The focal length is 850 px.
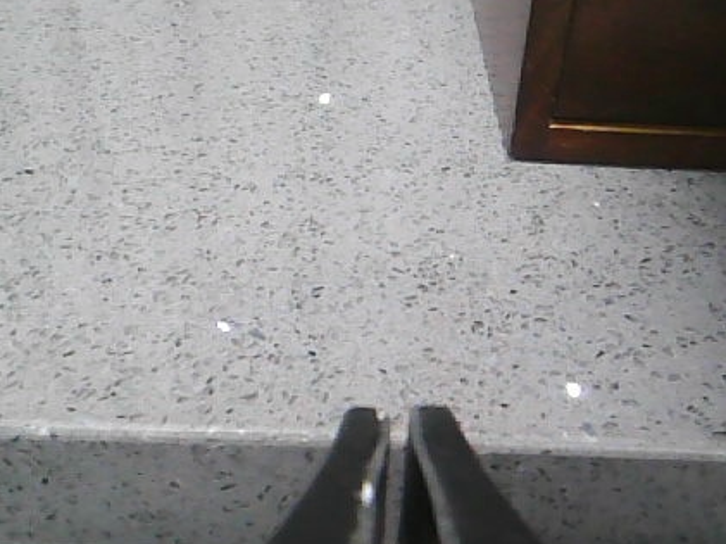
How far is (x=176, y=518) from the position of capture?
19.6cm

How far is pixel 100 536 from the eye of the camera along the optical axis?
20.0 centimetres

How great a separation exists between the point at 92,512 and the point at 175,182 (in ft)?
0.349

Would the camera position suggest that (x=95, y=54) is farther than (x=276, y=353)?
Yes

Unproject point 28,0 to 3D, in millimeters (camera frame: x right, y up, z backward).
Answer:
(-148, 121, -382)

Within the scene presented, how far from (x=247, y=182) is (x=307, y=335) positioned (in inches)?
2.90

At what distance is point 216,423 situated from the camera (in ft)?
0.620

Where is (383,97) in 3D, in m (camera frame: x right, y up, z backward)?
(0.008, 0.066, -0.316)

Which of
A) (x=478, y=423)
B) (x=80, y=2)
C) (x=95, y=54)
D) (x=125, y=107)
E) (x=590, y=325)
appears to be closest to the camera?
(x=478, y=423)

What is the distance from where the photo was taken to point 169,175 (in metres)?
0.267

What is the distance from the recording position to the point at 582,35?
25.3 centimetres

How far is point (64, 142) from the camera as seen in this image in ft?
0.924

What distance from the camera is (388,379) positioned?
0.200 meters

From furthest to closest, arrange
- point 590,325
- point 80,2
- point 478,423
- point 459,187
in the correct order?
point 80,2, point 459,187, point 590,325, point 478,423

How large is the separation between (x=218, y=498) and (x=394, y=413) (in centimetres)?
4.2

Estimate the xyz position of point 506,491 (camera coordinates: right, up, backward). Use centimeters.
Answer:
(3.2, -4.8, -18.9)

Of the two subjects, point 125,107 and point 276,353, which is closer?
point 276,353

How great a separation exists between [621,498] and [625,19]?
0.462 feet

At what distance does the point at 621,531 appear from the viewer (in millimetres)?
193

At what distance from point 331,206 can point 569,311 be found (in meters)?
0.079

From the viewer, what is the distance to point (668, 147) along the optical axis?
0.272m

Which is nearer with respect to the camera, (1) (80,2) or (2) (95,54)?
(2) (95,54)

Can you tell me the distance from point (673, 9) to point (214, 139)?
151mm
